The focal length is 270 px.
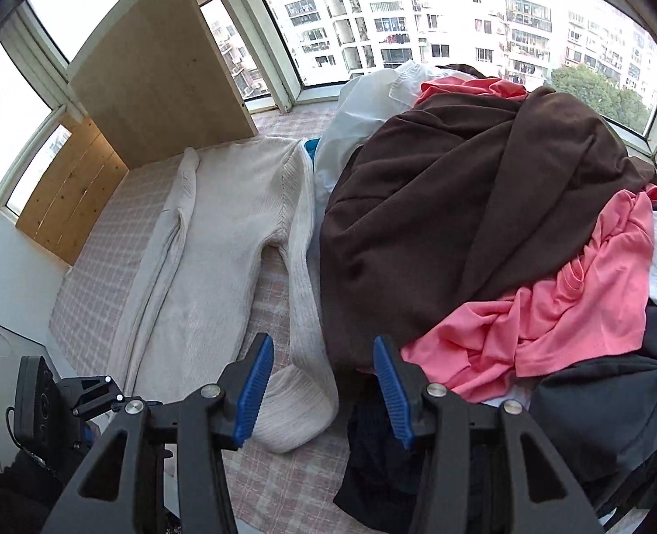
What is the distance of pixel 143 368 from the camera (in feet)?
0.934

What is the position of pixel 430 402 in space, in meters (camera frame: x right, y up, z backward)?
(0.031, -0.040, -0.069)

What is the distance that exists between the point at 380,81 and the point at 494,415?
1.039ft

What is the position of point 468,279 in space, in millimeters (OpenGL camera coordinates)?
(91, -8, -159)

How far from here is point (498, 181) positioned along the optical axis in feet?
0.501

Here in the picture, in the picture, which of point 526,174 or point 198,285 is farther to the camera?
point 198,285

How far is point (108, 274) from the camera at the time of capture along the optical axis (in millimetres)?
414

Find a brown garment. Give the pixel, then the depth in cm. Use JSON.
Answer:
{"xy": [475, 206], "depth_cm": 16.3}

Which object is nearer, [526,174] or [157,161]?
[526,174]

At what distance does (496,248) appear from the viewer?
0.496ft

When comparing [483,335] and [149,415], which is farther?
[483,335]

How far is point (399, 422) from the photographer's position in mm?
70

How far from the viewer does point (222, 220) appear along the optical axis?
1.167 feet

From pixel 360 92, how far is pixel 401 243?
0.631 ft

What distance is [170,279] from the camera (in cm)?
33.8

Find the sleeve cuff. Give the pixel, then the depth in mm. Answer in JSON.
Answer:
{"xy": [300, 411], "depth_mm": 216}

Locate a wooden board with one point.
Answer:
[156, 83]

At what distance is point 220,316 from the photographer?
11.25 inches

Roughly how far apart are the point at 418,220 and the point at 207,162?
17.27 inches

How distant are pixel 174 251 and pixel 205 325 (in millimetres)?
147
